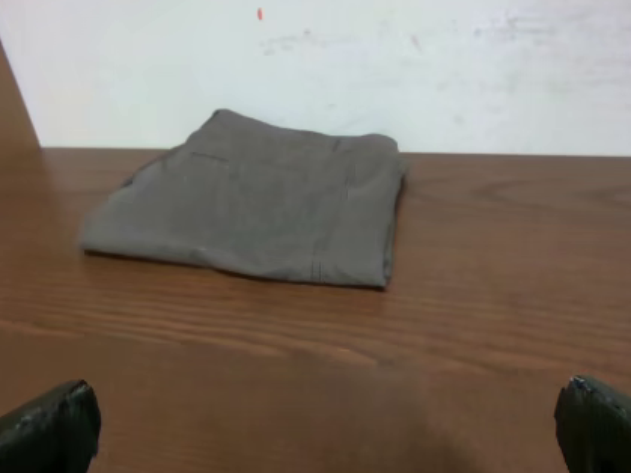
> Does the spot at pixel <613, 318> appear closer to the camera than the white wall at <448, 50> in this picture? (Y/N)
Y
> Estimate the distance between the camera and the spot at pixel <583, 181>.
0.518 m
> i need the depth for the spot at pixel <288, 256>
0.403 m
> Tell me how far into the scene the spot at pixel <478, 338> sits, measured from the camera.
0.337 m
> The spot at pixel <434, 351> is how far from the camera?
0.330 m
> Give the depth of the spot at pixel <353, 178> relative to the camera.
0.488 m
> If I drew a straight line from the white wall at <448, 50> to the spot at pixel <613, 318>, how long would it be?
0.334 m
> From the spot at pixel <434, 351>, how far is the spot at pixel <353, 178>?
0.213 m
